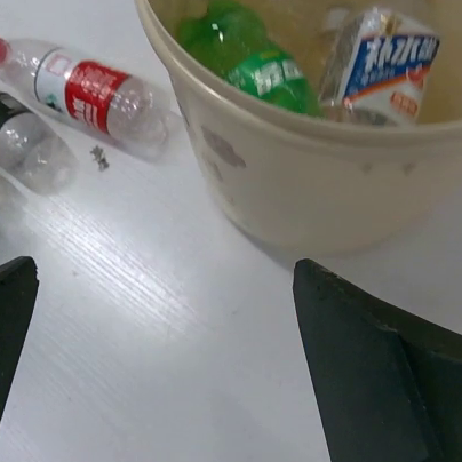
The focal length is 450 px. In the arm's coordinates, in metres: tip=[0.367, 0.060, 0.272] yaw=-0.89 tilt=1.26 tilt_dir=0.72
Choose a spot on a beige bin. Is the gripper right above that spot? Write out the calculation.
Beige bin: pixel (316, 185)
Spot straight below the gripper: (212, 343)
Offset right in the picture ≈ 0.066 m
Offset up in the picture ≈ 0.059 m
Picture right, in the arm's axes = (cos(yaw), sin(yaw)) = (cos(-0.89), sin(-0.89)) = (0.629, -0.777)
Picture up, in the arm's axes = (-sin(yaw), cos(yaw)) = (0.777, 0.629)
Move = offset right × picture right + offset up × picture up = 0.066 × (0.629, -0.777) + 0.059 × (0.777, 0.629) = (0.087, -0.014) m
New position = tip + move = (0.367, 0.060) + (0.087, -0.014) = (0.454, 0.046) m
Distance to move = √(0.087² + (-0.014)²) = 0.088 m
Lined up (within 0.02 m)? 0.088 ≥ 0.02, so no
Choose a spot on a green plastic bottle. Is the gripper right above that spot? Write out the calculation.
Green plastic bottle: pixel (228, 39)
Spot straight below the gripper: (212, 343)
Offset right in the picture ≈ 0.025 m
Offset up in the picture ≈ 0.174 m
Picture right, in the arm's axes = (cos(yaw), sin(yaw)) = (cos(-0.89), sin(-0.89)) = (0.629, -0.777)
Picture up, in the arm's axes = (-sin(yaw), cos(yaw)) = (0.777, 0.629)
Move = offset right × picture right + offset up × picture up = 0.025 × (0.629, -0.777) + 0.174 × (0.777, 0.629) = (0.151, 0.090) m
New position = tip + move = (0.367, 0.060) + (0.151, 0.090) = (0.518, 0.150) m
Distance to move = √(0.151² + 0.090²) = 0.176 m
Lined up (within 0.02 m)? 0.176 ≥ 0.02, so no
